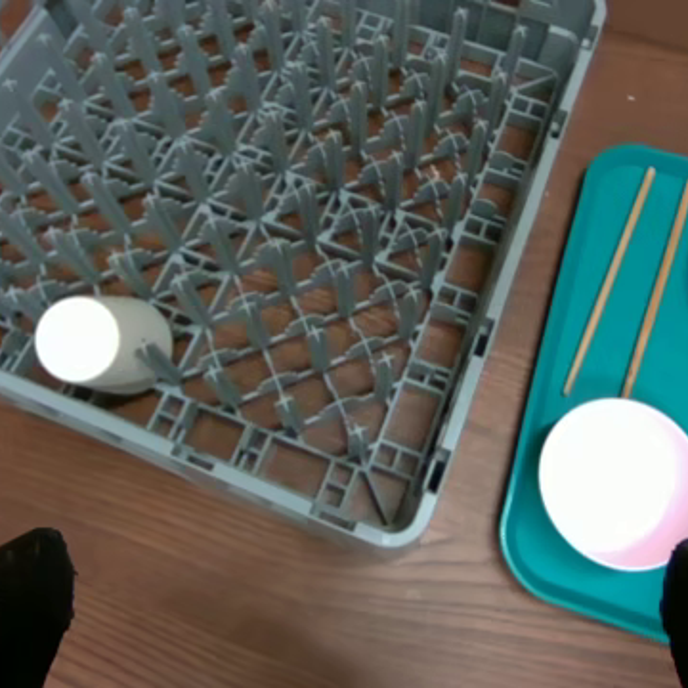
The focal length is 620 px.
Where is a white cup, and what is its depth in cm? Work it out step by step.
Location: (100, 344)
Opposite edges: (101, 392), (106, 296)
Span in the image = √((106 − 101)² + (392 − 296)²) = 96 px
Real span ≈ 6.5 cm
Depth = focal length × real span ÷ span in the image = 620 × 6.5 ÷ 96 = 42.0 cm
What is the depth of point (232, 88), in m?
0.570
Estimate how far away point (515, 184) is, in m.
0.553
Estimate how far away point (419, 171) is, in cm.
56.4
